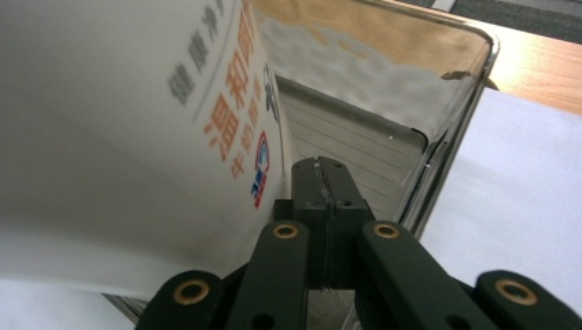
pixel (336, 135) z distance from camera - 18.9 cm
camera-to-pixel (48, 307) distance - 15.8 cm
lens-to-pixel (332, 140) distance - 18.8 cm
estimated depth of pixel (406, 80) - 15.9 cm
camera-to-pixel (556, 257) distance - 14.6 cm
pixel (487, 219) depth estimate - 15.7 cm
